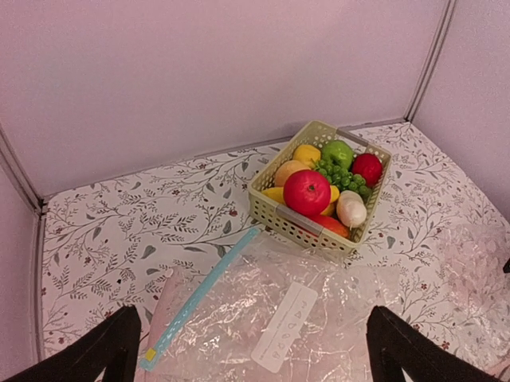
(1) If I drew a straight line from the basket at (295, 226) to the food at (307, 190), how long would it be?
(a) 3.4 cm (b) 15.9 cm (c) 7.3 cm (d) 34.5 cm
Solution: c
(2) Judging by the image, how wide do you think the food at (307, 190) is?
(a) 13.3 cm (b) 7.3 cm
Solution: b
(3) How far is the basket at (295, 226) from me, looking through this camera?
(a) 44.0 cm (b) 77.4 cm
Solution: a
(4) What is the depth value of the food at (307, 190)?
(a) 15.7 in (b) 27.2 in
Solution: a
